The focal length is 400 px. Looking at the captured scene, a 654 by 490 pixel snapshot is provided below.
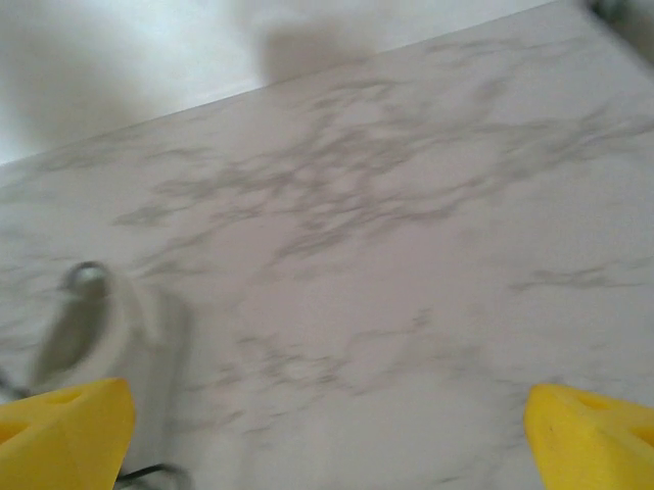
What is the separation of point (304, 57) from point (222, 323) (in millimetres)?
335

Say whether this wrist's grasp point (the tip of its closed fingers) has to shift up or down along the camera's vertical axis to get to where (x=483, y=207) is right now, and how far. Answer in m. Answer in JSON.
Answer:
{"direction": "up", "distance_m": 0.070}

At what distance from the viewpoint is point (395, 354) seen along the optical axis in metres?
0.283

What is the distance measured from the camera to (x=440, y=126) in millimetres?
399

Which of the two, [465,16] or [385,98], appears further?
[465,16]

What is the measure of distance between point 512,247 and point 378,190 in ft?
0.412

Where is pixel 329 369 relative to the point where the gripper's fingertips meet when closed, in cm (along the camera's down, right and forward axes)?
(5.1, 0.1, 19.5)

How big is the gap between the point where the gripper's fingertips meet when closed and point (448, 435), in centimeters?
19.0

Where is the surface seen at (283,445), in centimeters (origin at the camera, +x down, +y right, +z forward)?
(13.1, -2.9, 26.6)

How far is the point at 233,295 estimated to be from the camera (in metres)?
0.342

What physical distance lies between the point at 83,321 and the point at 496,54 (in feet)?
1.559

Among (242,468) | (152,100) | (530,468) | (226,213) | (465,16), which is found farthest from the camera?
(152,100)

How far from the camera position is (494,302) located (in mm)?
288

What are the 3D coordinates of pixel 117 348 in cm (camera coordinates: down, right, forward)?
(6.7, -14.0, 26.6)

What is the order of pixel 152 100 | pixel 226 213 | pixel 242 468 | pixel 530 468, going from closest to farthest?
pixel 530 468 → pixel 242 468 → pixel 226 213 → pixel 152 100

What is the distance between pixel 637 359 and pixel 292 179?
0.308m

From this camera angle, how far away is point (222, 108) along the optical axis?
1.643 feet

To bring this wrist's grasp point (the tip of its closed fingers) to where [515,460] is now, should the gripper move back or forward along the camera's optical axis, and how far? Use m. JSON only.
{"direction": "forward", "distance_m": 0.140}

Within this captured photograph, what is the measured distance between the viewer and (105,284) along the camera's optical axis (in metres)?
0.281

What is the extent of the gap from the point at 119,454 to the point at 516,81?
45.8 centimetres

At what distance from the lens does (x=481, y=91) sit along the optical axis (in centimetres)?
41.4

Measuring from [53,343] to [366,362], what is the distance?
21.5 centimetres

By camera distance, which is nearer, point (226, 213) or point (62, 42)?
point (226, 213)

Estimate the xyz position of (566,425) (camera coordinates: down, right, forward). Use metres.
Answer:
(0.035, 0.047, 0.079)

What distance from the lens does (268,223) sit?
0.378m

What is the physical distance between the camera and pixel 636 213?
0.301 metres
